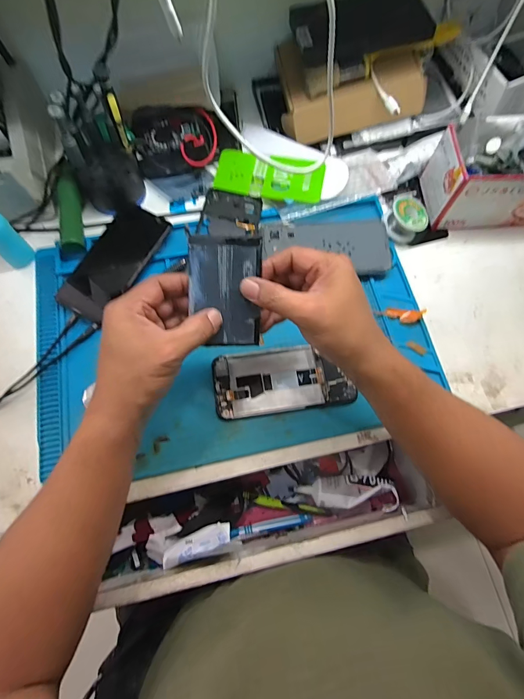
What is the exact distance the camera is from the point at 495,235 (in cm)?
53.9

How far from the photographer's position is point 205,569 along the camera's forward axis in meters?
0.403

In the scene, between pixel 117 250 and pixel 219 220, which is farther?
pixel 117 250

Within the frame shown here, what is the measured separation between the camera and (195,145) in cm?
50.3

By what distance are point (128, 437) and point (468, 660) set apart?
0.298 m

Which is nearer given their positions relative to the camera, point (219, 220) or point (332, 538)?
point (332, 538)

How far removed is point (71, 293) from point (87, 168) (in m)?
0.350

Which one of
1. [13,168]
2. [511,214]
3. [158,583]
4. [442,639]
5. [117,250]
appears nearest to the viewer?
[442,639]

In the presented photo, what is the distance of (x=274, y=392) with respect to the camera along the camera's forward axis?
438 millimetres

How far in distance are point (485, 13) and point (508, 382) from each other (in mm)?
580

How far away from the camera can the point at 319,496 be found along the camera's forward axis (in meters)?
0.464

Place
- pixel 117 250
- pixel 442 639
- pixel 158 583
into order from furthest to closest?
1. pixel 117 250
2. pixel 158 583
3. pixel 442 639

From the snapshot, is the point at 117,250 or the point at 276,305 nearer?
the point at 276,305

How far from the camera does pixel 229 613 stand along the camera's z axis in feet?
1.097

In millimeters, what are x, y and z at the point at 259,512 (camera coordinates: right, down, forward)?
(-4, 221, 496)

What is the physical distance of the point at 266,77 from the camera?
0.592m

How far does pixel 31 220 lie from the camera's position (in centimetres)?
48.8

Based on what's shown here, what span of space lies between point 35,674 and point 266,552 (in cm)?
22.0

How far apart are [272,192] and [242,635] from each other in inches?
20.00

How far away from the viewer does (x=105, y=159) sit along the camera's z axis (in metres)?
0.482

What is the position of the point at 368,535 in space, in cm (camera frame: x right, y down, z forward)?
(12.0, 21.0, 41.2)

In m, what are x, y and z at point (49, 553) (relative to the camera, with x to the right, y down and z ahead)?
(-0.168, 0.162, 0.289)

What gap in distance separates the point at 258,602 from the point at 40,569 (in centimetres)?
18.6
